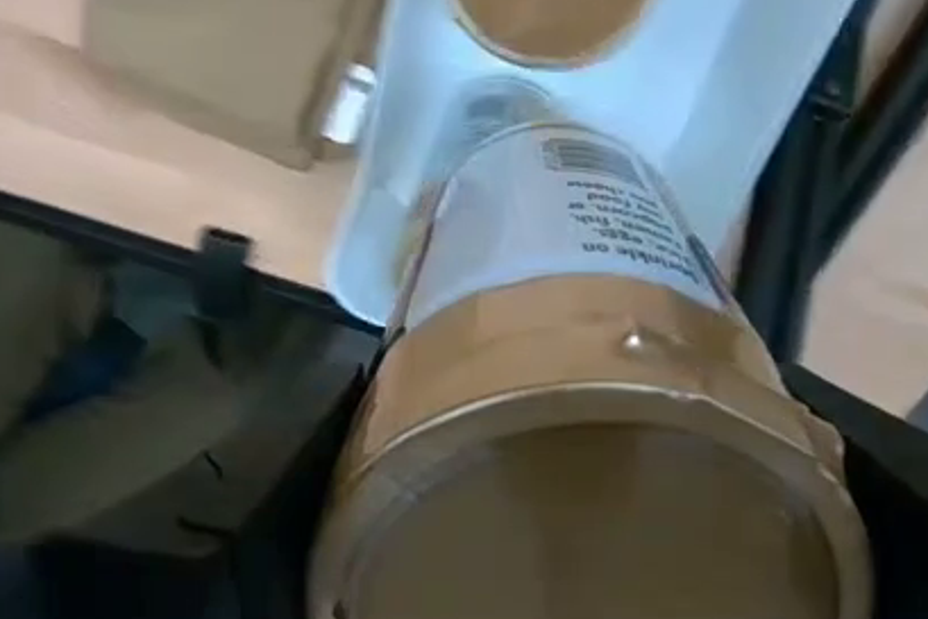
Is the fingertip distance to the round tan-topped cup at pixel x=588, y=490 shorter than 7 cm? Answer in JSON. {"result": true}
